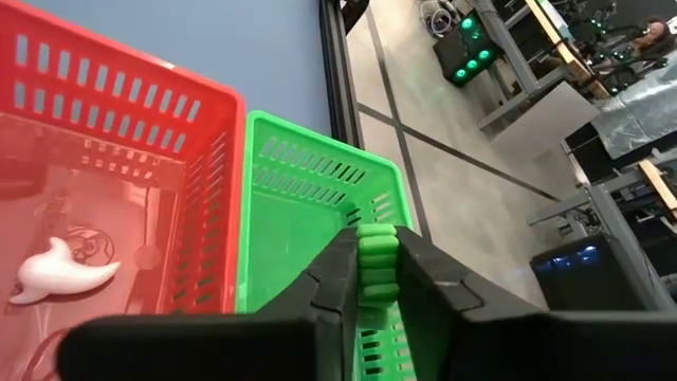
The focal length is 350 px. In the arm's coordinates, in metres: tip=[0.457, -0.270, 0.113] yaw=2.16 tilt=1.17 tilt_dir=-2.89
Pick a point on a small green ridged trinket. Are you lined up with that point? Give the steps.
Small green ridged trinket: at (376, 265)
Where the gripper would land if it went straight down: (369, 249)
Gap right in the picture ≈ -0.004 m
Gap up in the picture ≈ -0.010 m
Picture right, in the arm's axes = (cos(yaw), sin(yaw)) = (cos(2.16), sin(2.16)) = (-0.556, 0.831)
Picture up, in the arm's axes = (-sin(yaw), cos(yaw)) = (-0.831, -0.556)
Move = gap right * picture right + gap up * picture up = -0.004 * (-0.556, 0.831) + (-0.010) * (-0.831, -0.556) = (0.011, 0.002) m
Goal = tip + move = (0.457, -0.270) + (0.011, 0.002) = (0.468, -0.268) m
Length of the move = sqrt(0.011^2 + 0.002^2) = 0.011 m
Lined up (within 0.02 m)? 0.011 < 0.02, so yes
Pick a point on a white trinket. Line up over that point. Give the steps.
White trinket: at (58, 275)
Where the gripper would land if it went straight down: (369, 249)
Gap right in the picture ≈ -0.077 m
Gap up in the picture ≈ 0.006 m, ignoring height (the point only appears below the landing spot because of the viewpoint)
Picture right, in the arm's axes = (cos(yaw), sin(yaw)) = (cos(2.16), sin(2.16)) = (-0.556, 0.831)
Picture up, in the arm's axes = (-sin(yaw), cos(yaw)) = (-0.831, -0.556)
Move = gap right * picture right + gap up * picture up = -0.077 * (-0.556, 0.831) + 0.006 * (-0.831, -0.556) = (0.038, -0.067) m
Goal = tip + move = (0.457, -0.270) + (0.038, -0.067) = (0.495, -0.337) m
Length of the move = sqrt(0.038^2 + (-0.067)^2) = 0.077 m
Lined up before moving (within 0.02 m)? 0.077 >= 0.02, so no
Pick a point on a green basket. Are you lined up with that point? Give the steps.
Green basket: at (307, 201)
Where the gripper would land if it went straight down: (369, 249)
Gap right in the picture ≈ 0.036 m, ignoring height (the point only appears left of the landing spot because of the viewpoint)
Gap up in the picture ≈ 0.095 m
Picture right, in the arm's axes = (cos(yaw), sin(yaw)) = (cos(2.16), sin(2.16)) = (-0.556, 0.831)
Picture up, in the arm's axes = (-sin(yaw), cos(yaw)) = (-0.831, -0.556)
Move = gap right * picture right + gap up * picture up = 0.036 * (-0.556, 0.831) + 0.095 * (-0.831, -0.556) = (-0.099, -0.023) m
Goal = tip + move = (0.457, -0.270) + (-0.099, -0.023) = (0.358, -0.293) m
Length of the move = sqrt((-0.099)^2 + (-0.023)^2) = 0.102 m
Lined up (within 0.02 m)? 0.102 >= 0.02, so no
